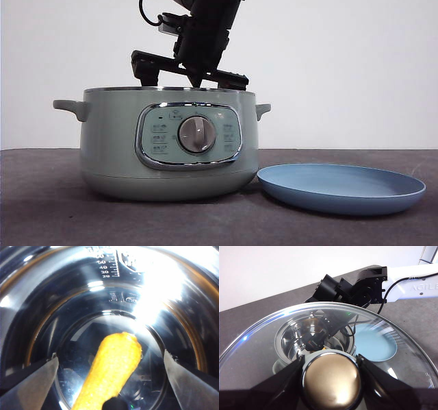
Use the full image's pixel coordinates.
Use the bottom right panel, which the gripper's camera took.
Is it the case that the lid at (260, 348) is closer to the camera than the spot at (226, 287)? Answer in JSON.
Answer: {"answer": true}
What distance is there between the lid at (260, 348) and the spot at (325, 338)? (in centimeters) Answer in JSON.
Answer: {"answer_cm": 8.8}
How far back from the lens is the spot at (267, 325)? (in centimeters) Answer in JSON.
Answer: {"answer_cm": 18.3}
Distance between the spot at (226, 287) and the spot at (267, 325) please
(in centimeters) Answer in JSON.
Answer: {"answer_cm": 67.9}
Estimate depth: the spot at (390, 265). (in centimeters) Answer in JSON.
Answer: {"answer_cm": 131.3}
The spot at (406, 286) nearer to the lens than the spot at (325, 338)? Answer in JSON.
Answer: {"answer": false}
